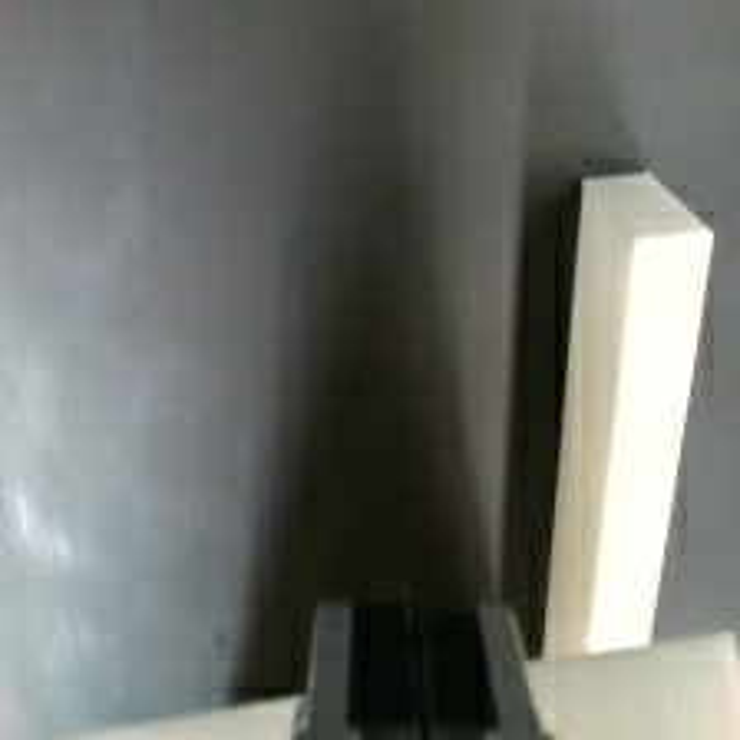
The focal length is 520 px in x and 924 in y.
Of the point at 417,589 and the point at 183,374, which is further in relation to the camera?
the point at 417,589

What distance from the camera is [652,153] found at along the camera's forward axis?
15.4cm

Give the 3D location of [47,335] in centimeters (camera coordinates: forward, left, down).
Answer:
(15.3, 9.5, -0.5)

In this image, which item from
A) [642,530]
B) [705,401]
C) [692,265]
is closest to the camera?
[692,265]

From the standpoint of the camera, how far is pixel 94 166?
142 mm

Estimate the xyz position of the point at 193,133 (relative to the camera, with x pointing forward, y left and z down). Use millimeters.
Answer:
(142, 49, -35)

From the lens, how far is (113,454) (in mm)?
164

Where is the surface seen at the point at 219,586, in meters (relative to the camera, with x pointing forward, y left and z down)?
(0.181, 0.054, 0.043)

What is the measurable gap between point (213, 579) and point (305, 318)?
64mm

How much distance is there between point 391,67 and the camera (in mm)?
141

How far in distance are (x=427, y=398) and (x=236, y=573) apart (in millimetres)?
75

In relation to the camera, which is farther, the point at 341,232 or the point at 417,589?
the point at 417,589

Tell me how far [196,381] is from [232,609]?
52 millimetres

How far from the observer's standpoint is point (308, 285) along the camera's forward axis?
0.509 feet

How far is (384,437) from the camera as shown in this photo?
6.74 inches

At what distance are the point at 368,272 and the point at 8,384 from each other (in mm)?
109

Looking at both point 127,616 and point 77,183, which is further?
point 127,616

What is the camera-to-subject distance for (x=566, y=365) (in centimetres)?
16.9

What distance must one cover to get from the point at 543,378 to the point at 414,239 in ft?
0.169

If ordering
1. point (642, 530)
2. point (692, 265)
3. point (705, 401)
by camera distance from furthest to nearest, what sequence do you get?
point (705, 401) → point (642, 530) → point (692, 265)

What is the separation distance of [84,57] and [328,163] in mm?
64

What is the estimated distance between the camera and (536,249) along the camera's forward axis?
0.519ft

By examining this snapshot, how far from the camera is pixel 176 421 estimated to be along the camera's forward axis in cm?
16.3
